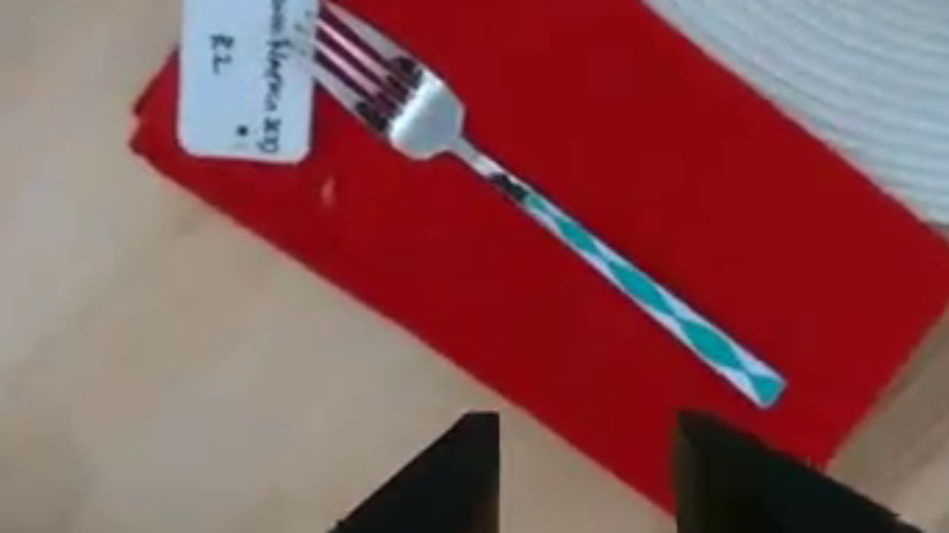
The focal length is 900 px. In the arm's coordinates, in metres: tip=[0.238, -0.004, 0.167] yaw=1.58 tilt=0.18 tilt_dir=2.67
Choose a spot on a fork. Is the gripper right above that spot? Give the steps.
Fork: pixel (528, 201)
Going straight down, the gripper lands at: (497, 255)
Gap right in the image ≈ 0.009 m
Gap up in the image ≈ 0.016 m
Image right, in the arm's axes = (cos(yaw), sin(yaw)) = (cos(1.58), sin(1.58)) = (-0.009, 1.000)
Image up, in the arm's axes = (-sin(yaw), cos(yaw)) = (-1.000, -0.009)
Move = gap right · image right + gap up · image up = 0.009 · (-0.009, 1.000) + 0.016 · (-1.000, -0.009) = (-0.016, 0.009) m
Target = tip + move = (0.238, -0.004) + (-0.016, 0.009) = (0.222, 0.005) m
Distance to move = √((-0.016)² + 0.009²) = 0.018 m
Lined up (within 0.02 m)? 0.018 < 0.02, so yes
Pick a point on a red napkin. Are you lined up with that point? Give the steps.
Red napkin: pixel (725, 201)
Going straight down, the gripper lands at: (497, 255)
Gap right in the image ≈ 0.068 m
Gap up in the image ≈ 0.015 m
Image right, in the arm's axes = (cos(yaw), sin(yaw)) = (cos(1.58), sin(1.58)) = (-0.009, 1.000)
Image up, in the arm's axes = (-sin(yaw), cos(yaw)) = (-1.000, -0.009)
Move = gap right · image right + gap up · image up = 0.068 · (-0.009, 1.000) + 0.015 · (-1.000, -0.009) = (-0.016, 0.068) m
Target = tip + move = (0.238, -0.004) + (-0.016, 0.068) = (0.222, 0.064) m
Distance to move = √((-0.016)² + 0.068²) = 0.070 m
Lined up (within 0.02 m)? 0.070 ≥ 0.02, so no
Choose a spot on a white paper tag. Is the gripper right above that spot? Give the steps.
White paper tag: pixel (248, 56)
Going straight down, the gripper lands at: (497, 255)
Gap right in the image ≈ -0.068 m
Gap up in the image ≈ 0.057 m
Image right, in the arm's axes = (cos(yaw), sin(yaw)) = (cos(1.58), sin(1.58)) = (-0.009, 1.000)
Image up, in the arm's axes = (-sin(yaw), cos(yaw)) = (-1.000, -0.009)
Move = gap right · image right + gap up · image up = -0.068 · (-0.009, 1.000) + 0.057 · (-1.000, -0.009) = (-0.056, -0.069) m
Target = tip + move = (0.238, -0.004) + (-0.056, -0.069) = (0.182, -0.073) m
Distance to move = √((-0.056)² + (-0.069)²) = 0.089 m
Lined up (within 0.02 m)? 0.089 ≥ 0.02, so no
